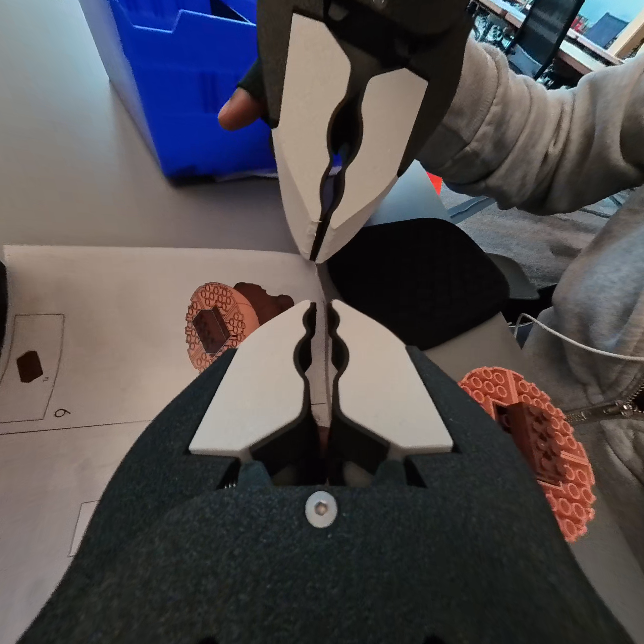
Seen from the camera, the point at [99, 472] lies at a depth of 0.125 m.
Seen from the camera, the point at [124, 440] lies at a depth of 0.134 m.
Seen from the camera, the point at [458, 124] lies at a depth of 0.227 m.
